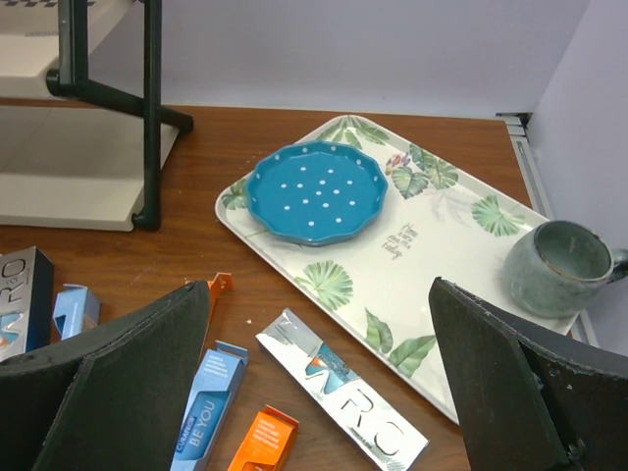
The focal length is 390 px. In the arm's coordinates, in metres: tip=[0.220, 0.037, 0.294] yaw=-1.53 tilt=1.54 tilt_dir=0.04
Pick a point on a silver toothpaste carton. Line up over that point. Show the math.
Silver toothpaste carton: pixel (385, 436)
Where the gripper would land: (325, 441)
Error right in the image ≈ 0.053 m
Error up in the image ≈ -0.004 m
Image right, in the arm's axes = (cos(yaw), sin(yaw)) = (cos(-1.53), sin(-1.53)) = (0.041, -0.999)
Image up, in the arm's axes = (-sin(yaw), cos(yaw)) = (0.999, 0.041)
Move = error right · image right + error up · image up = 0.053 · (0.041, -0.999) + (-0.004) · (0.999, 0.041) = (-0.002, -0.053) m
New position = tip + move = (0.220, 0.037) + (-0.002, -0.053) = (0.218, -0.016) m
Distance to move = √((-0.002)² + (-0.053)²) = 0.053 m
Already lined up (within 0.02 m)? 0.053 ≥ 0.02, so no
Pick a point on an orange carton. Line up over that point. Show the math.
Orange carton: pixel (265, 448)
Where the gripper would land: (325, 441)
Error right in the image ≈ -0.053 m
Error up in the image ≈ -0.013 m
Image right, in the arm's axes = (cos(yaw), sin(yaw)) = (cos(-1.53), sin(-1.53)) = (0.041, -0.999)
Image up, in the arm's axes = (-sin(yaw), cos(yaw)) = (0.999, 0.041)
Move = error right · image right + error up · image up = -0.053 · (0.041, -0.999) + (-0.013) · (0.999, 0.041) = (-0.015, 0.052) m
New position = tip + move = (0.220, 0.037) + (-0.015, 0.052) = (0.205, 0.089) m
Distance to move = √((-0.015)² + 0.052²) = 0.054 m
Already lined up (within 0.02 m)? 0.054 ≥ 0.02, so no
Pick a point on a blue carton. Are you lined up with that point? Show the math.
Blue carton: pixel (77, 306)
Where the gripper would land: (325, 441)
Error right in the image ≈ -0.272 m
Error up in the image ≈ 0.125 m
Image right, in the arm's axes = (cos(yaw), sin(yaw)) = (cos(-1.53), sin(-1.53)) = (0.041, -0.999)
Image up, in the arm's axes = (-sin(yaw), cos(yaw)) = (0.999, 0.041)
Move = error right · image right + error up · image up = -0.272 · (0.041, -0.999) + 0.125 · (0.999, 0.041) = (0.114, 0.277) m
New position = tip + move = (0.220, 0.037) + (0.114, 0.277) = (0.334, 0.314) m
Distance to move = √(0.114² + 0.277²) = 0.300 m
Lined up (within 0.02 m)? 0.300 ≥ 0.02, so no
